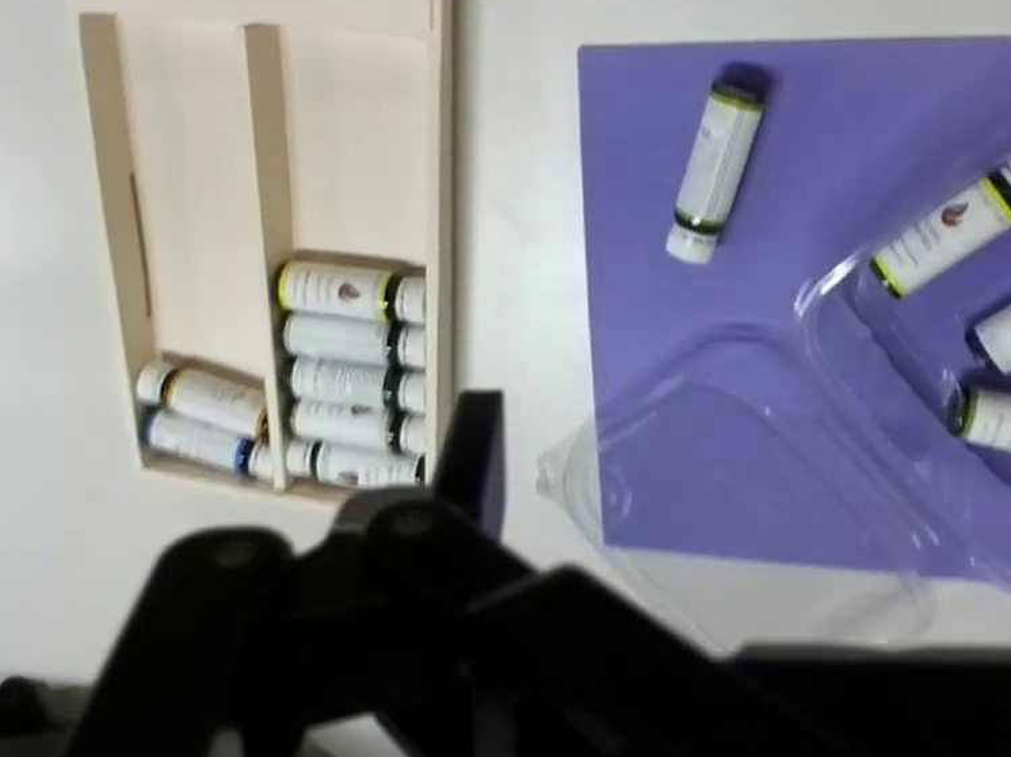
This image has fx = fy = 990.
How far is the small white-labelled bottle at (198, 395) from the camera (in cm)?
56.1
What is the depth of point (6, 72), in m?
0.506
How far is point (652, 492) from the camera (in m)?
0.521
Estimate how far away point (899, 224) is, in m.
0.442
